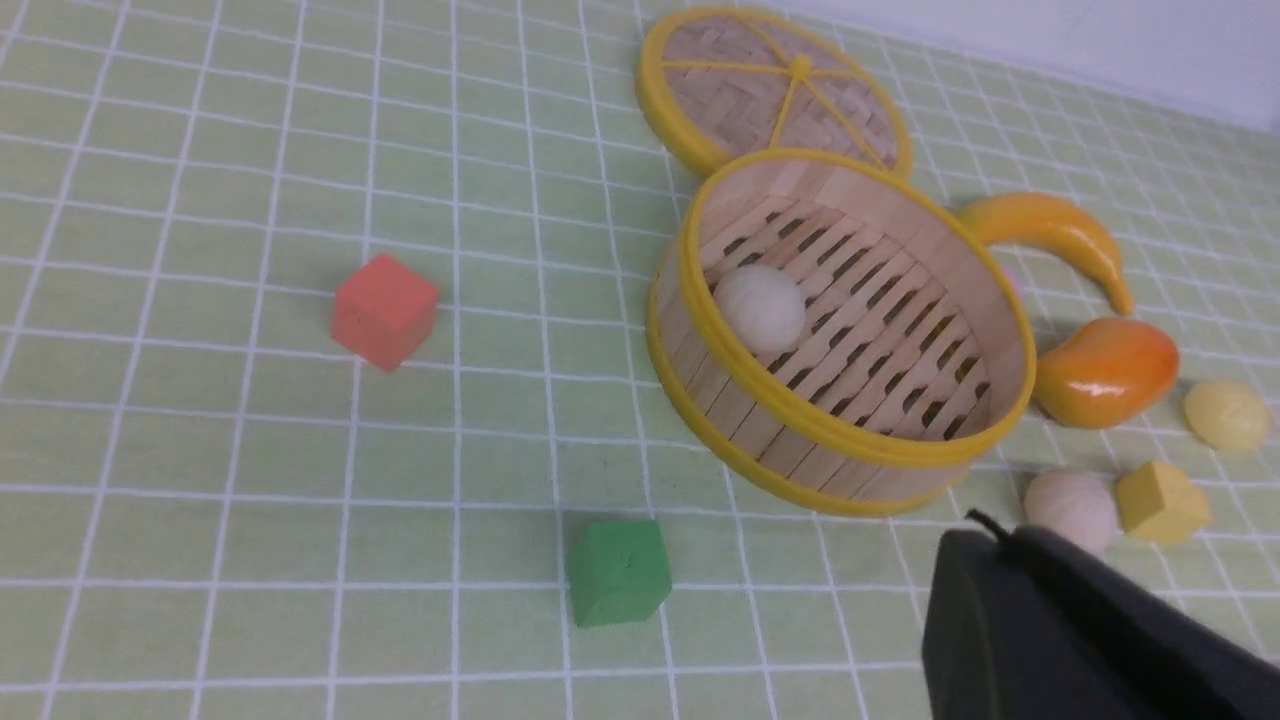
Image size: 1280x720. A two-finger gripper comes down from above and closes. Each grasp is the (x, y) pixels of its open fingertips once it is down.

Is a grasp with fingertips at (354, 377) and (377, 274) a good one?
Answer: Yes

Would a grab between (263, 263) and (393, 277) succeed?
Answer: No

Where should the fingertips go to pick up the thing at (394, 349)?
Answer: [[328, 286], [441, 361]]

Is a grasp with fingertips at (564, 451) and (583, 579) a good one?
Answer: No

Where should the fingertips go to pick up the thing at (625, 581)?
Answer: [[555, 508], [665, 665]]

